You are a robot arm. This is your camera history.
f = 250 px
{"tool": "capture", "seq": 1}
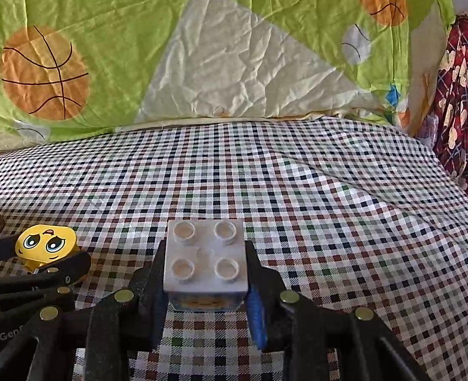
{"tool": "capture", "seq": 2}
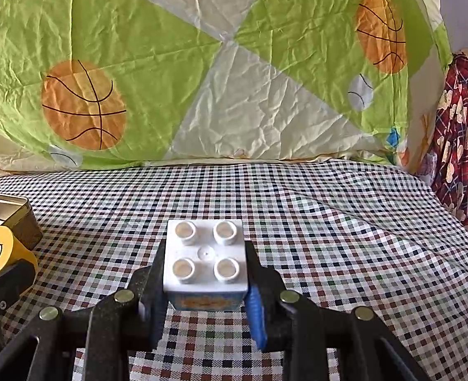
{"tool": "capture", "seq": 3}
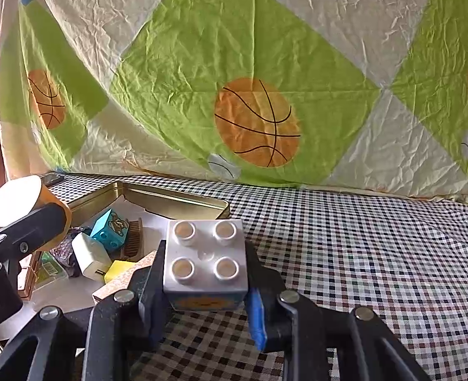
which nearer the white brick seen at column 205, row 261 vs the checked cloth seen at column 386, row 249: white brick
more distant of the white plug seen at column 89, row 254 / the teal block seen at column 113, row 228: teal block
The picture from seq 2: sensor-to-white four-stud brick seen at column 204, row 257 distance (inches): 3.7
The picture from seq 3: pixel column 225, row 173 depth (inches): 20.0
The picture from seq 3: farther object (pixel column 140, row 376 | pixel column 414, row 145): pixel column 414, row 145
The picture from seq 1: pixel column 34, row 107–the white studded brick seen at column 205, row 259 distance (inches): 14.9
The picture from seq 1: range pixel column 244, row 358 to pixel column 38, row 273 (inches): 5.2
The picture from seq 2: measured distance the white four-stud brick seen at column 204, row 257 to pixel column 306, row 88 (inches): 14.9
